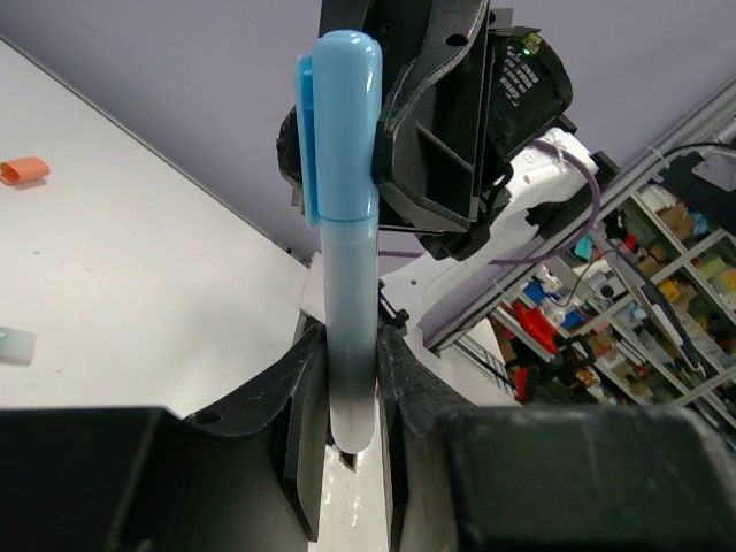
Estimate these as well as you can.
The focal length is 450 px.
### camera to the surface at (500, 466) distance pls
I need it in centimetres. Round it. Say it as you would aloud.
three centimetres

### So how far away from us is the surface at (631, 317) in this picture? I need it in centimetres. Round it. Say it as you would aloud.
four hundred seven centimetres

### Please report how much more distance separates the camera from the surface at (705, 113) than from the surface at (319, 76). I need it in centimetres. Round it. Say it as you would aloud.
fifty-six centimetres

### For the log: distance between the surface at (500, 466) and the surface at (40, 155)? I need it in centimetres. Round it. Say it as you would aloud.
sixty-three centimetres

